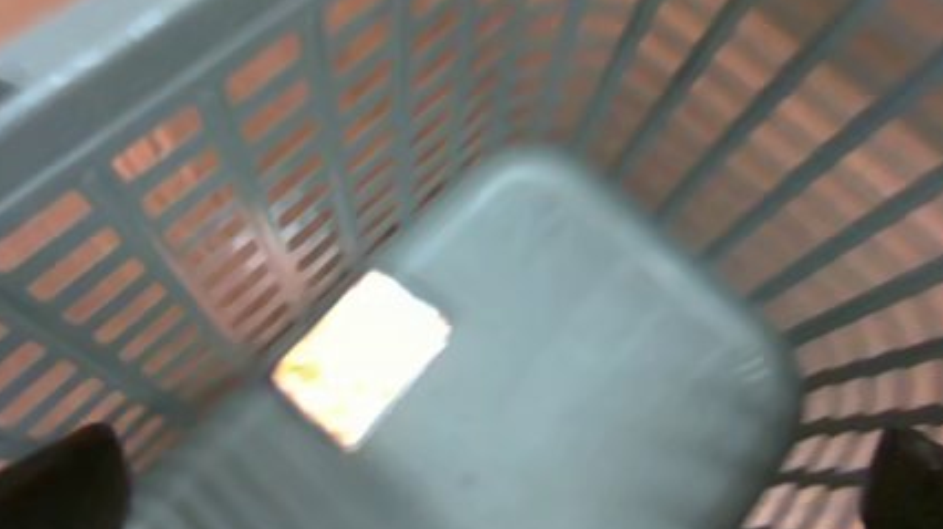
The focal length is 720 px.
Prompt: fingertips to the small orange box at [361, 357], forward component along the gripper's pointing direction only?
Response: 9.3in

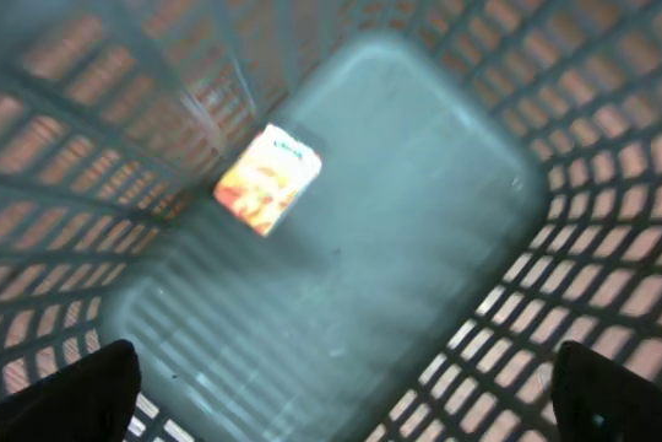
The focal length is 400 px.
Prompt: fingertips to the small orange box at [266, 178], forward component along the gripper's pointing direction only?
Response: 8.7in

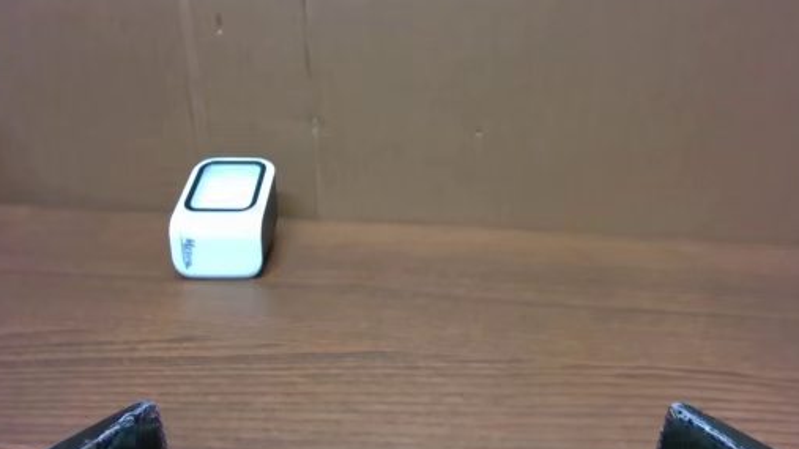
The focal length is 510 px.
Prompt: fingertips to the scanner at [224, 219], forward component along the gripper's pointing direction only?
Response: 15.1in

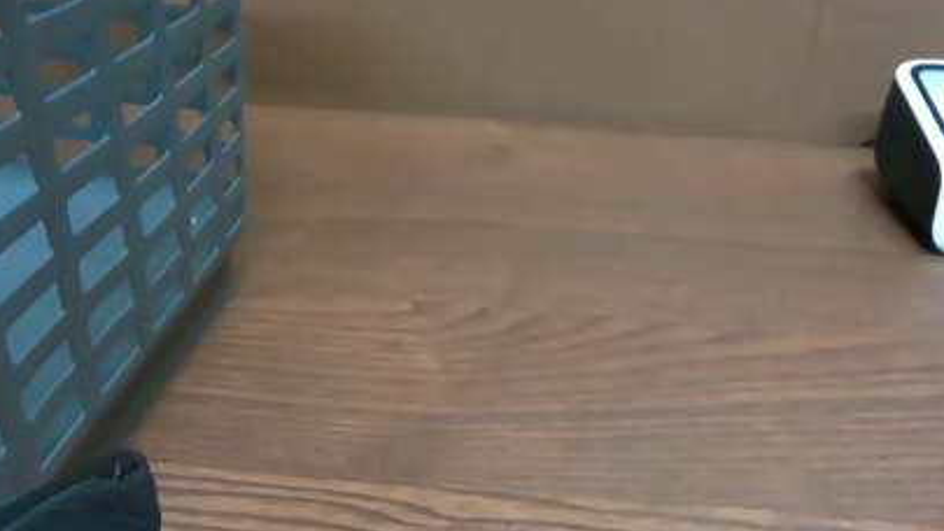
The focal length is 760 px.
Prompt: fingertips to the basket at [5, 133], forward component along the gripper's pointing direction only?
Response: 4.7in

